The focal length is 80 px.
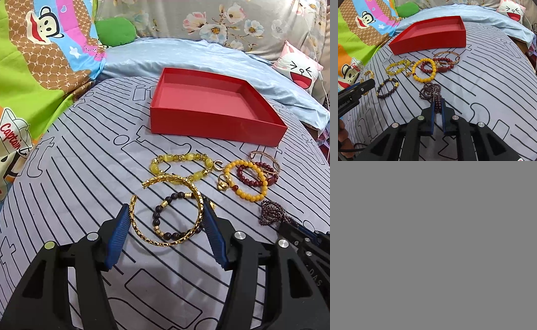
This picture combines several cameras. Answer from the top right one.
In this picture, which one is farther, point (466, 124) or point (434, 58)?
point (434, 58)

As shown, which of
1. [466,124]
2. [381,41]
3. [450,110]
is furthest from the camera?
[381,41]

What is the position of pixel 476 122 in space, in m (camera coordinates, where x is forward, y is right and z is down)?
(0.099, 0.056, 0.060)

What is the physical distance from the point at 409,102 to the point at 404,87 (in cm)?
4.0

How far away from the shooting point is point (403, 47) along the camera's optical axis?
22.9cm

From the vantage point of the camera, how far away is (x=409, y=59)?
0.222 m

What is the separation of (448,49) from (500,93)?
0.539 feet

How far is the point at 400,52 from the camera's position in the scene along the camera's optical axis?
0.247 m

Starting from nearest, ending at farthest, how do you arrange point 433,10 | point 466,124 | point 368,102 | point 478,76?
point 466,124
point 478,76
point 368,102
point 433,10

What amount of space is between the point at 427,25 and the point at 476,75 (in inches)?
14.95

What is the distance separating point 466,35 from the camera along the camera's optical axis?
9.63 inches

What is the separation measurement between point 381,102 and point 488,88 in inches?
8.77

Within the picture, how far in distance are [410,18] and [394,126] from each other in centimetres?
93.8

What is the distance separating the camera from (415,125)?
0.212ft

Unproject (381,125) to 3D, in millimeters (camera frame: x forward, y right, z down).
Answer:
(121, -113, 89)

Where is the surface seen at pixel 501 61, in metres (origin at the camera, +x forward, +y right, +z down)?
(0.150, 0.150, -0.045)

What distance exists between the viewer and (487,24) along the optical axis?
1.213 ft

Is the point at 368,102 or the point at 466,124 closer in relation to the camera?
the point at 466,124

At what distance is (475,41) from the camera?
0.704ft

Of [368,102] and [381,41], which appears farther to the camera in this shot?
[381,41]

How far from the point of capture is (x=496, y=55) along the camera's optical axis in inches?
6.42

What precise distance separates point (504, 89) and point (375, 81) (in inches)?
12.90

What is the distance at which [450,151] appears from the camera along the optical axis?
81mm
